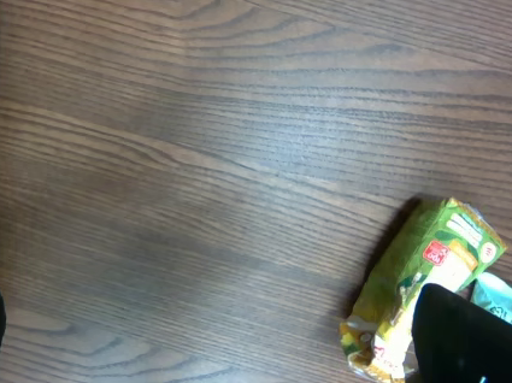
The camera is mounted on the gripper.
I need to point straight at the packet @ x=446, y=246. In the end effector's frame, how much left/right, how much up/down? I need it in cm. Right 16.6 cm and down 9.2 cm
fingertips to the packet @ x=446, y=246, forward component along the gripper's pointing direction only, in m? Approx. 0.144 m
